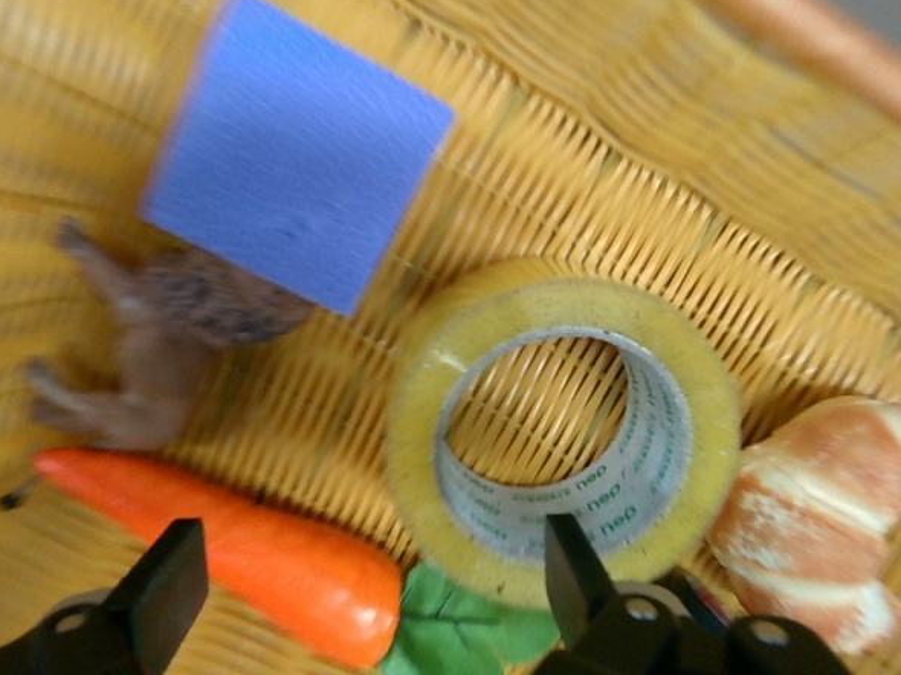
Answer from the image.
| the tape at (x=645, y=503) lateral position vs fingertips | right 89 mm |
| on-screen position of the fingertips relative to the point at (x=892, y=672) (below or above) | above |
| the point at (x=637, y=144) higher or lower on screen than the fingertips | higher |
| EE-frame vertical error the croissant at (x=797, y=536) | down 20 mm |
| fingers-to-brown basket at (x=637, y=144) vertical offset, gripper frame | up 112 mm |
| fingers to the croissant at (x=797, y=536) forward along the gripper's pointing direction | 30 mm |
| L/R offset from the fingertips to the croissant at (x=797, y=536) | right 140 mm |
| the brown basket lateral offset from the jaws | right 87 mm |
